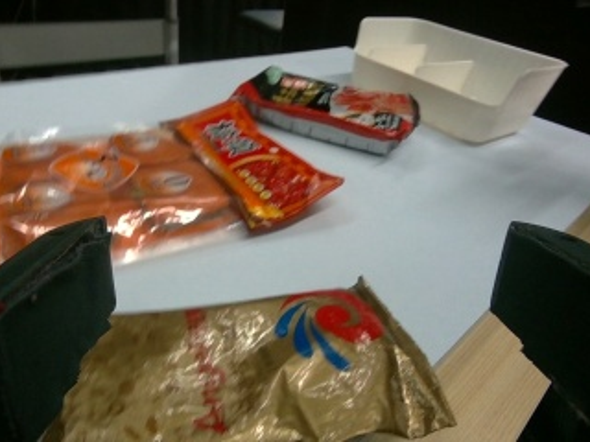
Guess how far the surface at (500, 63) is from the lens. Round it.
55 cm.
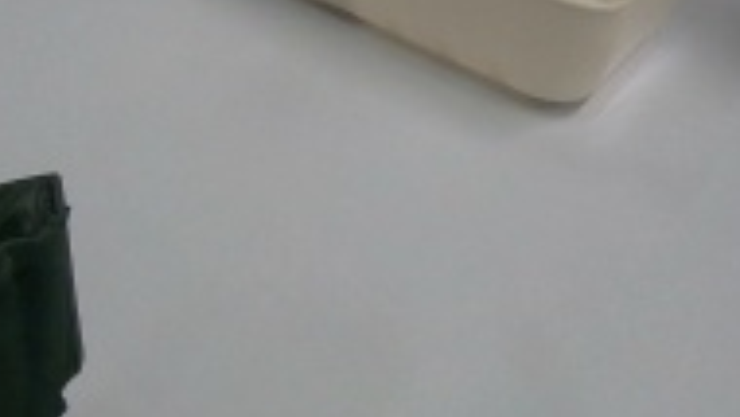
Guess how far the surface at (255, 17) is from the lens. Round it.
37 cm.
